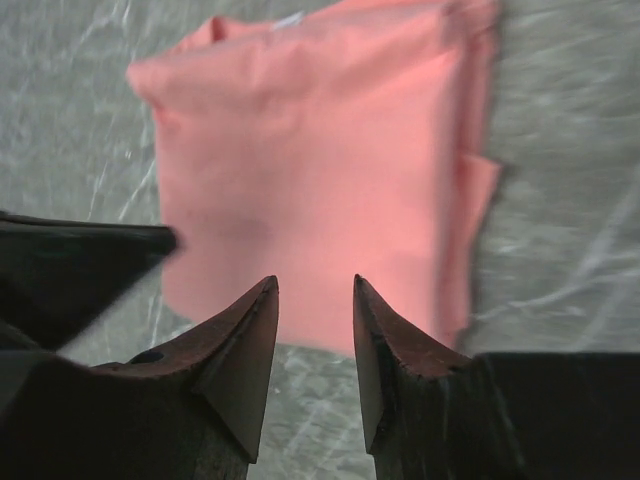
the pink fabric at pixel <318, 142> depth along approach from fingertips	13.3 cm
